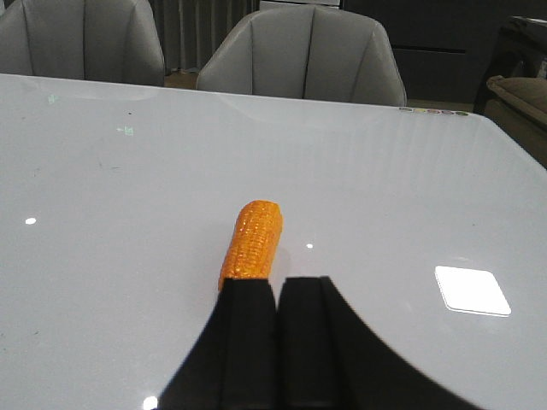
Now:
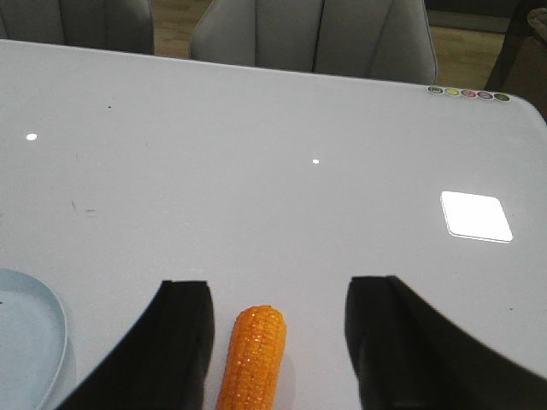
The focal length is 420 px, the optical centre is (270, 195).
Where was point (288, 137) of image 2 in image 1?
[281, 132]
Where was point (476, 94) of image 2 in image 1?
[440, 111]
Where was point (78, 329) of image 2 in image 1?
[106, 230]
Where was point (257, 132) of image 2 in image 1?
[255, 130]
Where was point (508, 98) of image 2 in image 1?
[467, 114]
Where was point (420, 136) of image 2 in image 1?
[394, 134]
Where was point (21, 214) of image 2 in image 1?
[56, 169]
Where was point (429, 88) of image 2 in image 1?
[400, 108]
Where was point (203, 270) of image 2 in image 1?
[212, 201]
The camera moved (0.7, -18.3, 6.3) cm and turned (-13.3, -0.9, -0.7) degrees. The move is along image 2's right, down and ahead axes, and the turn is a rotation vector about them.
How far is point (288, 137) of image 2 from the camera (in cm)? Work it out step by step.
In image 1: (281, 132)
Lens distortion: small
With the camera's turn undone = (281, 132) rotated by (13.3, 0.9, 0.7) degrees = (290, 27)
Parallax in y = 27 - 137 = -110 px
Pixels from centre = 27 - 195 = -168 px
Depth = (focal length * move down - pixels from centre * move ahead) / parallax = (420 * (-18.3) - (-168) * 6.3) / (-110) = (-7686 - (-1058.4)) / (-110) = -6627.6 / (-110) = 60.3 cm
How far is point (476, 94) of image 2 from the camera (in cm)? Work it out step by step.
In image 1: (440, 111)
Lens distortion: small
With the camera's turn undone = (440, 111) rotated by (13.3, 0.9, 0.7) degrees = (463, 4)
Parallax in y = 4 - 94 = -90 px
Pixels from centre = 4 - 195 = -191 px
Depth = (focal length * move down - pixels from centre * move ahead) / parallax = (420 * (-18.3) - (-191) * 6.3) / (-90) = (-7686 - (-1203.3)) / (-90) = -6482.7 / (-90) = 72.0 cm
